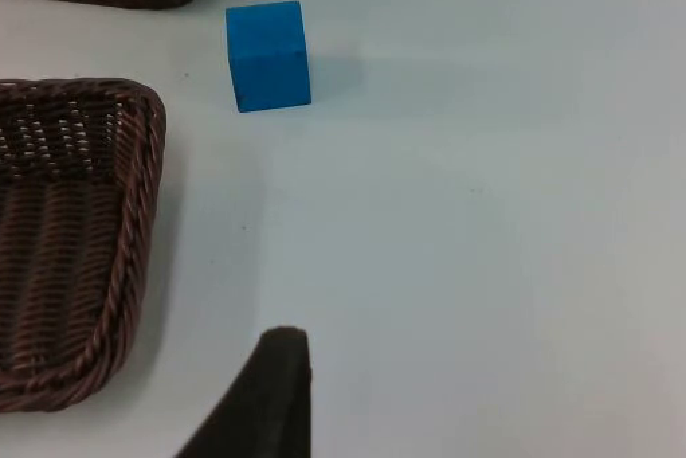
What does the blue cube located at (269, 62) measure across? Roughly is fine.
0.05 m
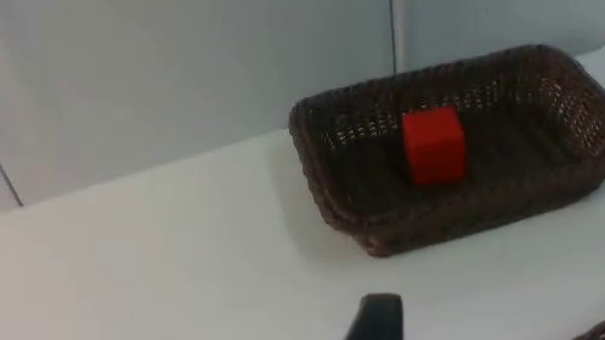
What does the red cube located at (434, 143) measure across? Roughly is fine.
0.05 m
